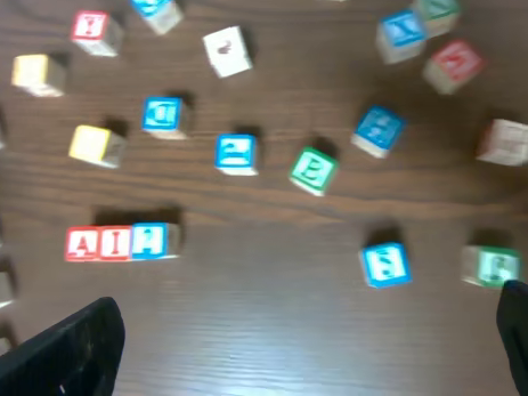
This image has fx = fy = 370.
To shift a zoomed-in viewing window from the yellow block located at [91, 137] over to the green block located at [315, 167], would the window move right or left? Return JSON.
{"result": "right"}

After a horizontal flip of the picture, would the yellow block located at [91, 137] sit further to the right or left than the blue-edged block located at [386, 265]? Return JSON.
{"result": "right"}

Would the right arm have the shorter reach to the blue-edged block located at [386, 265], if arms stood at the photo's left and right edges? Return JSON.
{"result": "yes"}

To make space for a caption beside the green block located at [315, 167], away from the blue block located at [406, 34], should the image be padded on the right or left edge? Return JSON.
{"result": "left"}

